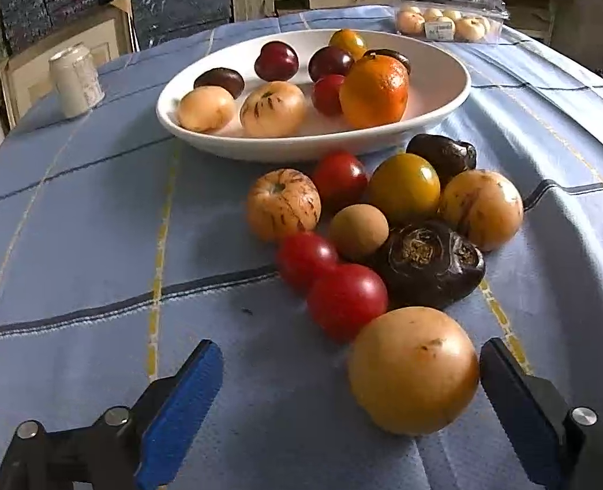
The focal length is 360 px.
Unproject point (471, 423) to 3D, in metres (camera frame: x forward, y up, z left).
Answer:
(0.112, -0.069, -0.063)

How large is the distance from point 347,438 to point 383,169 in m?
0.12

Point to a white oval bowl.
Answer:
(443, 107)

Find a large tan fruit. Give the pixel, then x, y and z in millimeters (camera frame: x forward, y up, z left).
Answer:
[414,370], at (97, -37, -33)

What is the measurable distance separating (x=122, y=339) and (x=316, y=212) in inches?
4.58

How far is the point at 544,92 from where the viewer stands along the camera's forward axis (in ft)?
0.96

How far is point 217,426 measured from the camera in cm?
12.5

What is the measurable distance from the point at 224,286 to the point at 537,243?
0.17 metres

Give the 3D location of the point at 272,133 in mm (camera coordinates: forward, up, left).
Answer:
(218, 71, 20)

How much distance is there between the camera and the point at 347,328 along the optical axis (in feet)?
0.43

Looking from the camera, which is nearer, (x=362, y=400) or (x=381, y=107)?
(x=362, y=400)

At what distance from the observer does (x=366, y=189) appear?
18.1cm

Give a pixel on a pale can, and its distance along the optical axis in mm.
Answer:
(77,81), 345 mm

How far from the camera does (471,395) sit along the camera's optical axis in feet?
0.32

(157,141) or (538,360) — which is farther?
(157,141)

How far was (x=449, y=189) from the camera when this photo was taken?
6.48 inches

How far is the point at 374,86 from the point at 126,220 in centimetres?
17.9

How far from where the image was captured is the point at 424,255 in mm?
144

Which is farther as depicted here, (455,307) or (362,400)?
(455,307)

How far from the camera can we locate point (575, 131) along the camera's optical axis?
9.32 inches
